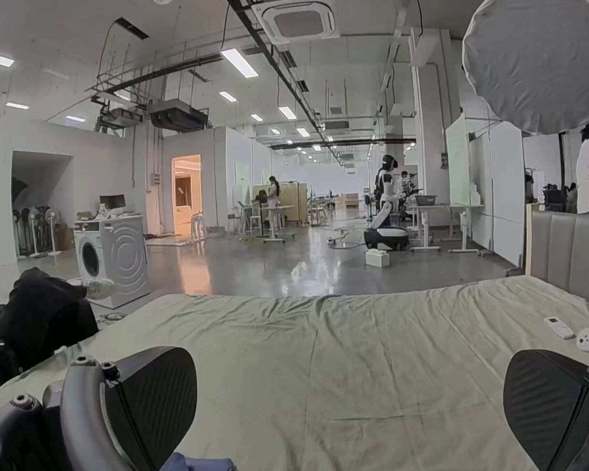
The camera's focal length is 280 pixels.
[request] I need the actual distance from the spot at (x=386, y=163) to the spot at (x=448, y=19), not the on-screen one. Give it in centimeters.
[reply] 412.3 centimeters
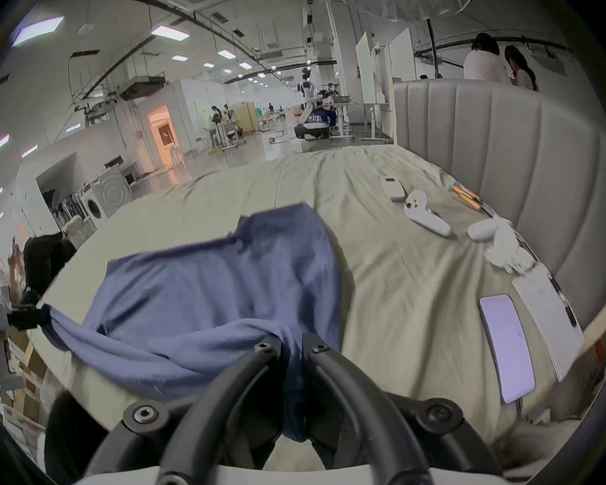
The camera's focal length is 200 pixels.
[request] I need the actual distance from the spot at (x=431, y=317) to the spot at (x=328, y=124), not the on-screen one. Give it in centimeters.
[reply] 417.4 centimeters
